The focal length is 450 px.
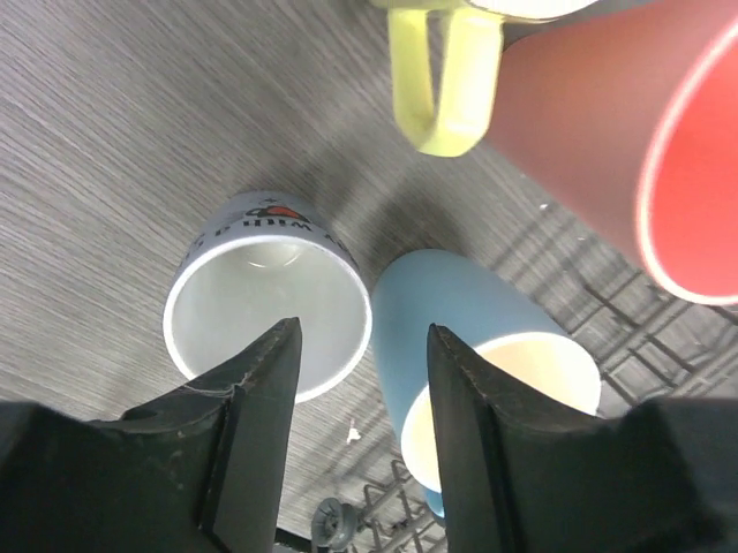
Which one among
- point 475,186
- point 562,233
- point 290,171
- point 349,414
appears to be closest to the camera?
point 290,171

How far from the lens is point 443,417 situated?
4.53 inches

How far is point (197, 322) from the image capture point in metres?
0.17

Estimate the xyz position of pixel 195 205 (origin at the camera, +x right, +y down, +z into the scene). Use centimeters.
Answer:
(-8.2, -3.5, 21.3)

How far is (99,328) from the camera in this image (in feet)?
0.76

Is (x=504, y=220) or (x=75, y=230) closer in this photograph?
(x=75, y=230)

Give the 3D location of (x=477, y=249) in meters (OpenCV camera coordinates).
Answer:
(0.062, -0.016, 0.256)

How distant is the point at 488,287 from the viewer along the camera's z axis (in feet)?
0.63

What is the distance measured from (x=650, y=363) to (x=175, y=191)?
33.9cm

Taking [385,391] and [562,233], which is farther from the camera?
[562,233]

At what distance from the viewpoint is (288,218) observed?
0.15 m

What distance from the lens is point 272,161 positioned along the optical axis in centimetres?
21.1

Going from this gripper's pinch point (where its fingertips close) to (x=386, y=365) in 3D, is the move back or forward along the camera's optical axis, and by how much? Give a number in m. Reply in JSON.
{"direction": "forward", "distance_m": 0.043}

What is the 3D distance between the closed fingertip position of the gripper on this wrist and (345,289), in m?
0.02

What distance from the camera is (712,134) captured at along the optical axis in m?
0.17

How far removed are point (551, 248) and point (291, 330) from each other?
0.622 feet

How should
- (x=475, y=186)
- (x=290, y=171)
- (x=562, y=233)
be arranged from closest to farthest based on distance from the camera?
(x=290, y=171) < (x=475, y=186) < (x=562, y=233)

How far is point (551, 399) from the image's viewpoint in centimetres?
8.5

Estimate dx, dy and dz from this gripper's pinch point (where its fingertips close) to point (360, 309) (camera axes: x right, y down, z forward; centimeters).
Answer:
(-0.1, -0.6, 0.8)

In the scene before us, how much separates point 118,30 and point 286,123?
0.240 feet

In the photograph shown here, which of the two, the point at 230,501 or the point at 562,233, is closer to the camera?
the point at 230,501

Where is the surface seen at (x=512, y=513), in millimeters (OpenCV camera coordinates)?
(21, 35, 66)

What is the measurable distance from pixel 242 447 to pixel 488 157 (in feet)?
0.65

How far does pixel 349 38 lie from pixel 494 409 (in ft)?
0.57

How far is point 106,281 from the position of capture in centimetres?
22.1

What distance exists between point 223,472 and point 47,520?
0.03 m

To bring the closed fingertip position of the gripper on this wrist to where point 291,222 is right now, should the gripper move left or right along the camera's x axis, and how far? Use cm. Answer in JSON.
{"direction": "left", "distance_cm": 2.3}
